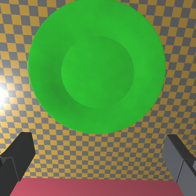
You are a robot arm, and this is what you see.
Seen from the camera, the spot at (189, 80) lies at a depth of 27.7 centimetres.
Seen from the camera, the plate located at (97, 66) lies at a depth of 26.4 centimetres.
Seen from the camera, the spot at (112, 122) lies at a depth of 29.6 centimetres.
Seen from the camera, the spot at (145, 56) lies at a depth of 24.9 centimetres.
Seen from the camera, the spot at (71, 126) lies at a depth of 29.3 centimetres.
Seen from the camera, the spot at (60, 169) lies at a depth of 36.9 centimetres.
